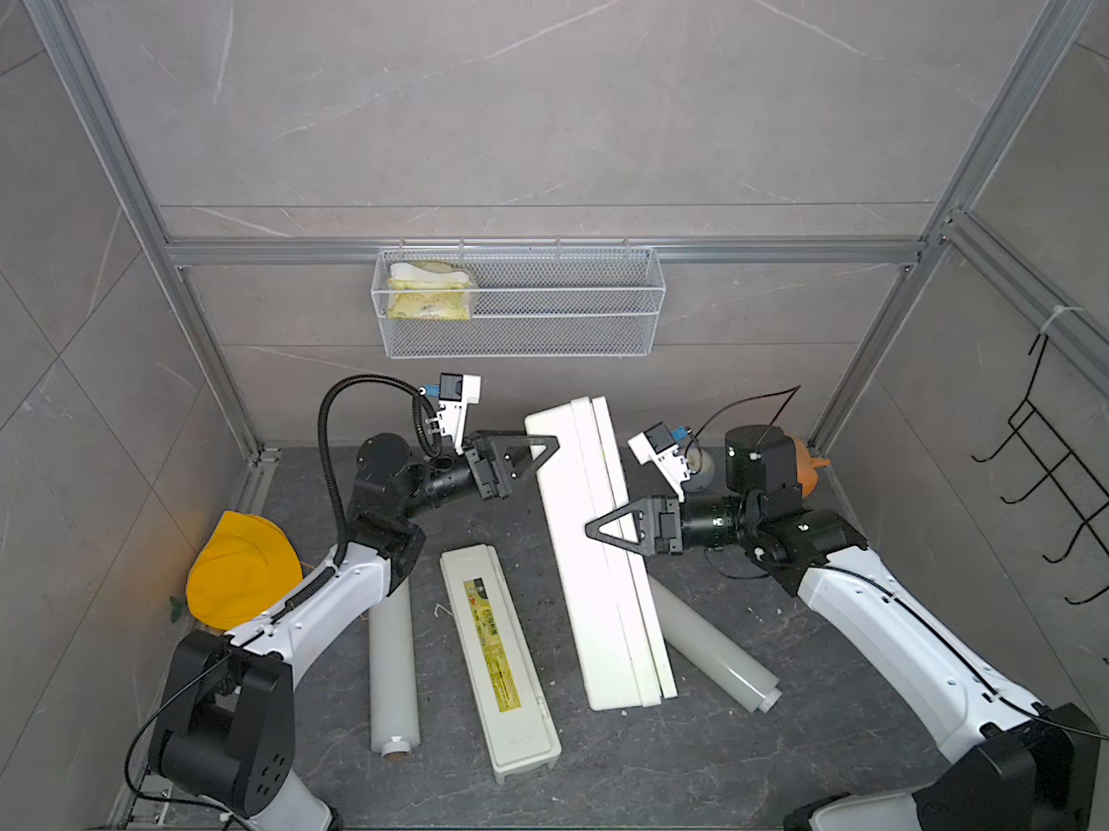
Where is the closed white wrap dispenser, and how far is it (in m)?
(518, 727), 0.792 m
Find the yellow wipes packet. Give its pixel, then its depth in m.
(418, 292), 0.886 m
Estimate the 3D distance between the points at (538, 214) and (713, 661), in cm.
72.6
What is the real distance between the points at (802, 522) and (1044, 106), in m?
0.690
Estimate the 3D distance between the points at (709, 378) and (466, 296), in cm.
53.9
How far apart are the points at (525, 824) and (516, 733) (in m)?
0.119
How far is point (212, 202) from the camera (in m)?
0.892
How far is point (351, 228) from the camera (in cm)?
91.6
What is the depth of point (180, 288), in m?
0.966
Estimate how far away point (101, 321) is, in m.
0.799
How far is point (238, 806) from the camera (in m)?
0.449
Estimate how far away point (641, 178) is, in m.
0.856
